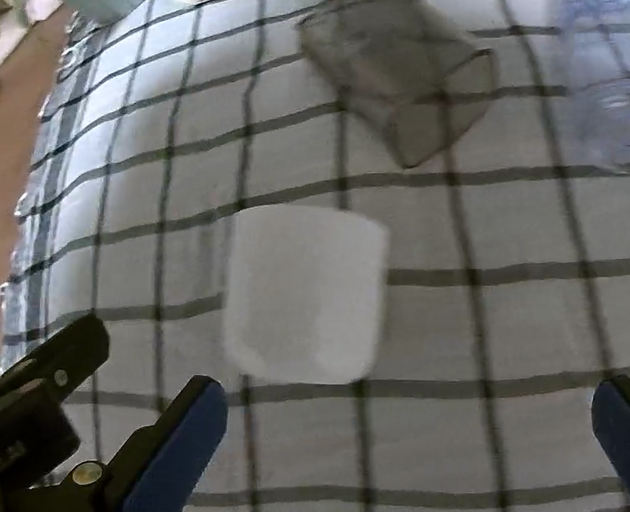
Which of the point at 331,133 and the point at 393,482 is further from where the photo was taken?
the point at 331,133

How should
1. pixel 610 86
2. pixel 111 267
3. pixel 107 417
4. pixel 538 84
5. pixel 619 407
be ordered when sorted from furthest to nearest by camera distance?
pixel 111 267 > pixel 107 417 > pixel 538 84 > pixel 610 86 > pixel 619 407

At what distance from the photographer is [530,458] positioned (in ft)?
0.542

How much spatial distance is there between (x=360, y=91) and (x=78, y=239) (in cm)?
23.4

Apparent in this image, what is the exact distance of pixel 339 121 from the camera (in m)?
0.251

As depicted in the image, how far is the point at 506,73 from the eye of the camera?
0.737 ft

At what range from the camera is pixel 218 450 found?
0.218m

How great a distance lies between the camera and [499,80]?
22.4cm

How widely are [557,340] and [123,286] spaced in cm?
25.3

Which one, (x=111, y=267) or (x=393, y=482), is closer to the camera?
(x=393, y=482)

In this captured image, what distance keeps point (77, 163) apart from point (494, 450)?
357 millimetres

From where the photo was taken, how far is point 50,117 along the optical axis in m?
0.373

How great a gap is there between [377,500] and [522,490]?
0.220 feet

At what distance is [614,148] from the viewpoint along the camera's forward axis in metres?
0.171

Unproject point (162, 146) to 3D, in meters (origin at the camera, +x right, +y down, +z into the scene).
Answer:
(-0.110, -0.075, 0.294)

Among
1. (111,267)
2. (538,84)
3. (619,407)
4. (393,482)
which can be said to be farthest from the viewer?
(111,267)

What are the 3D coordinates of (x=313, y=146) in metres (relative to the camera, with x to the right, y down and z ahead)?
(-0.002, -0.063, 0.251)

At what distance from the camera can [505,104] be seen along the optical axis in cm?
21.9

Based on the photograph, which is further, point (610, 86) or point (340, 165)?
point (340, 165)

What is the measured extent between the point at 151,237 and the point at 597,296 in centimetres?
25.8

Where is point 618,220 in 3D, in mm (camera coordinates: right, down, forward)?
(147, -18, 180)

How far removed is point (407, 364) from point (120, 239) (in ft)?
0.675

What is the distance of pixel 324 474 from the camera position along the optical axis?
0.196 metres
